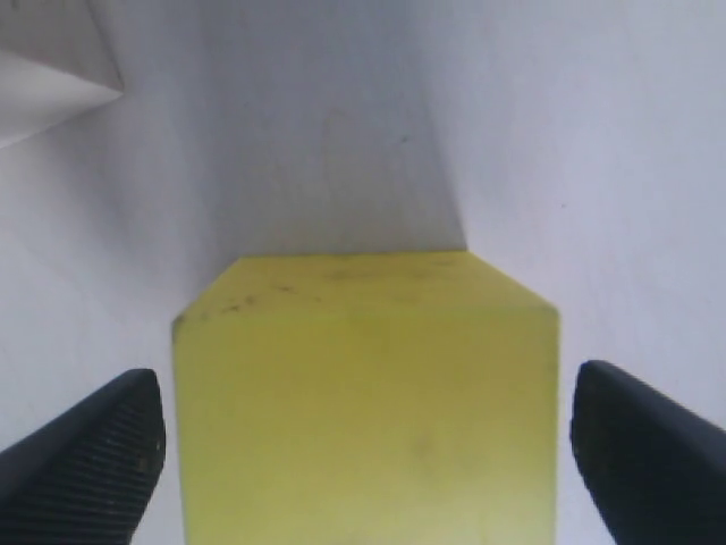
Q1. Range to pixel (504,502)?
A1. 8.8 cm

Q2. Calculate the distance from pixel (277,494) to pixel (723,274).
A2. 12.9 cm

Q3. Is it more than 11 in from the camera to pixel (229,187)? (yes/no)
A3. No

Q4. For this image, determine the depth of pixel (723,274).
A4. 14.9 cm

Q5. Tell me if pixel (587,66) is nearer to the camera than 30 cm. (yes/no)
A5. Yes

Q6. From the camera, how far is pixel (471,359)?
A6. 8.5 cm

